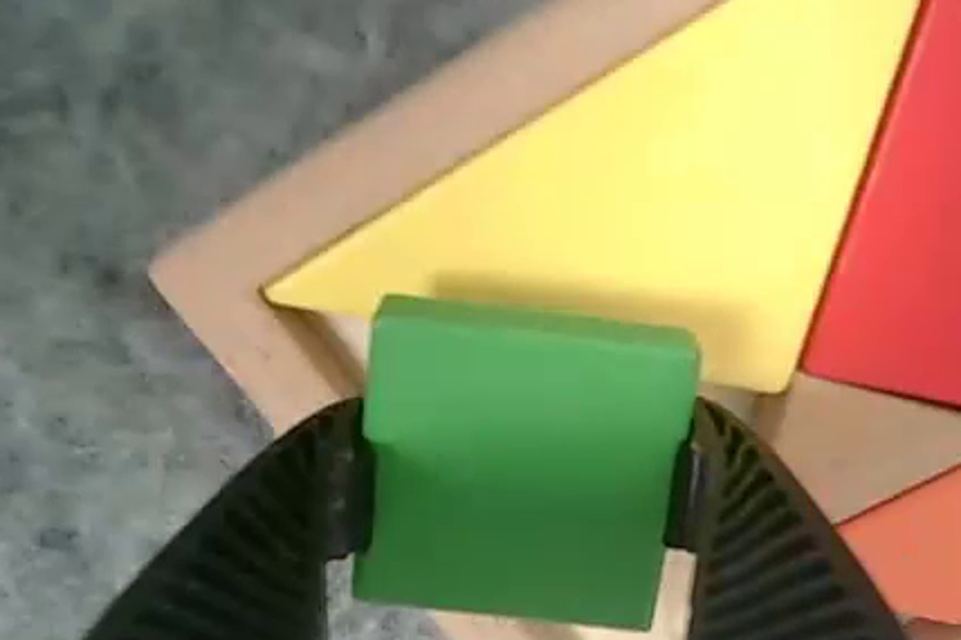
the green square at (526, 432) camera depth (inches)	4.5
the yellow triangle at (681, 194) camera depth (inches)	5.2
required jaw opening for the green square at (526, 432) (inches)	1.3
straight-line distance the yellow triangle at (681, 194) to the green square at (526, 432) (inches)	1.5
